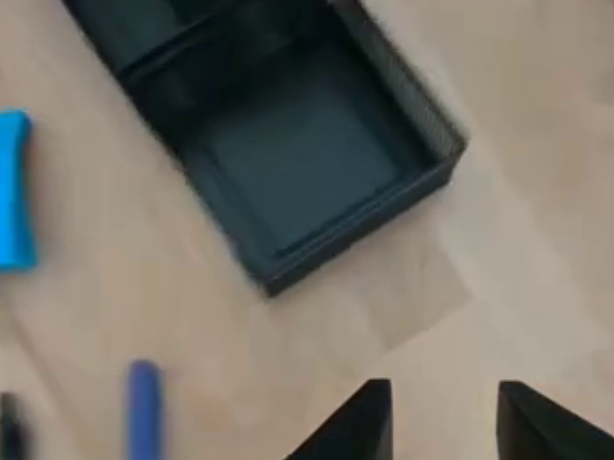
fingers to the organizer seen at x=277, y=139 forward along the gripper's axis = 0.201 metres
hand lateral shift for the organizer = left by 0.061 metres
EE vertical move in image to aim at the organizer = up
